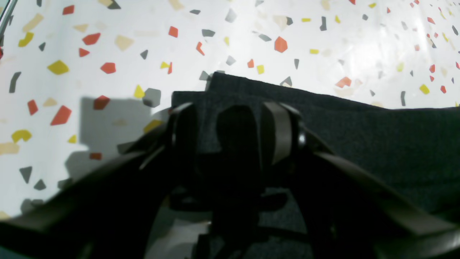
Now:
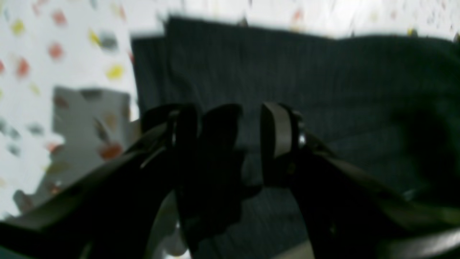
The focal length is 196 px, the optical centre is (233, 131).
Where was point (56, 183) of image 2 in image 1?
hidden
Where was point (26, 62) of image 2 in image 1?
[66, 109]
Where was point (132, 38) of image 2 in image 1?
[174, 91]
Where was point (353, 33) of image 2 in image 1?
[401, 106]
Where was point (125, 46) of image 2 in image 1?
[165, 102]
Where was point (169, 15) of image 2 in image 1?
[215, 72]
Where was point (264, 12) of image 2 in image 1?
[308, 78]
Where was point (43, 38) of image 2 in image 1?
[87, 87]
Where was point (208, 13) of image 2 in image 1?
[252, 75]
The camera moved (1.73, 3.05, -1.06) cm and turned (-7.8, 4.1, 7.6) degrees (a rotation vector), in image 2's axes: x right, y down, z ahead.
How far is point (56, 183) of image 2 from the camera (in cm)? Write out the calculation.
Same point in image 1: hidden, so can't triangulate
Estimated depth ~ 12.5 cm
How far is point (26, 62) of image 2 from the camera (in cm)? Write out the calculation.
Same point in image 1: (66, 109)
Lens distortion: too large to triangulate
Estimated depth ~ 12.7 cm
